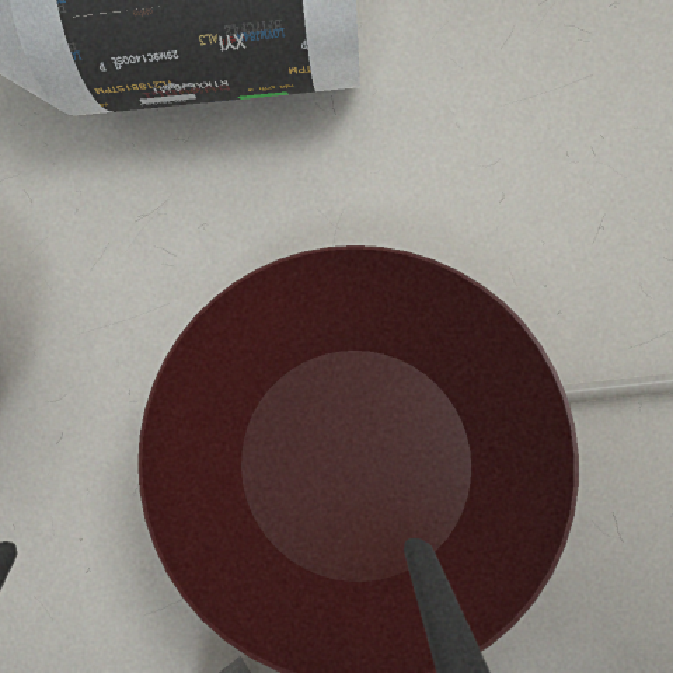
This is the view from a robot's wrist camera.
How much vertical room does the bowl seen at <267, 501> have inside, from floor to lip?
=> around 31 millimeters
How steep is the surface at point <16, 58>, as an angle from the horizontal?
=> around 71 degrees
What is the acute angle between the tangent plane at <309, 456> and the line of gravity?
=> around 90 degrees
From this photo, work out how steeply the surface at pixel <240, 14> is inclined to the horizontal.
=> around 54 degrees
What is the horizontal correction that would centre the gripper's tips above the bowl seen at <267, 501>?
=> around 34 millimeters
